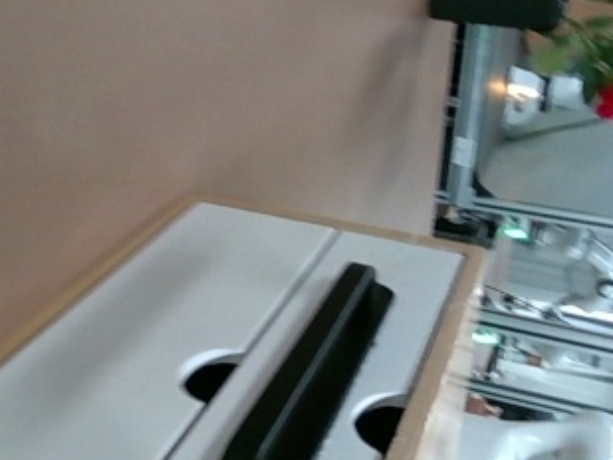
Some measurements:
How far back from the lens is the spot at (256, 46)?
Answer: 59.6 cm
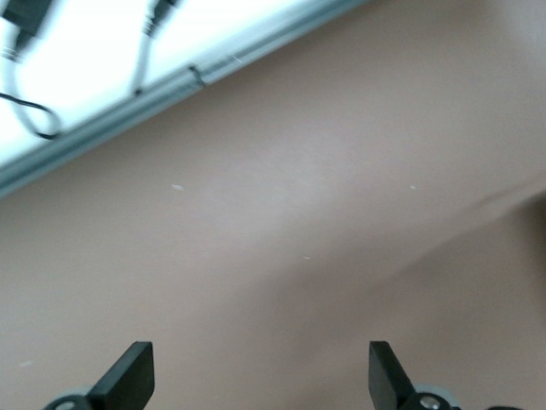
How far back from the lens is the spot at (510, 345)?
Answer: 44.8 cm
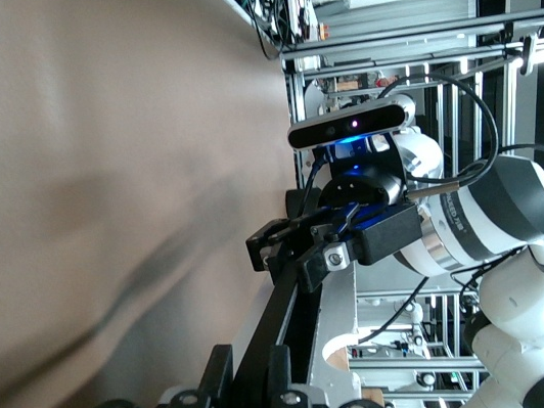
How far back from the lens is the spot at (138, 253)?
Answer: 34.7 cm
